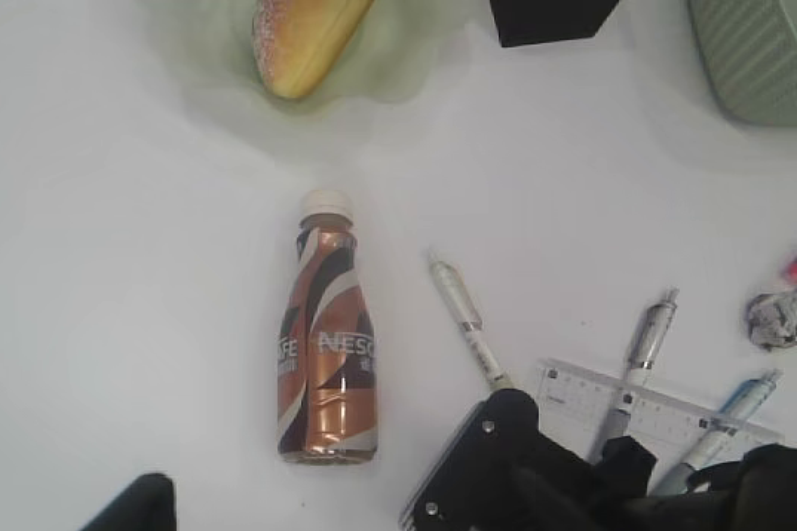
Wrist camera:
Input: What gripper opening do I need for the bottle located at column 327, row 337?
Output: 5.1 cm
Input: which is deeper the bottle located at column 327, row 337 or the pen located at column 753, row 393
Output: the pen
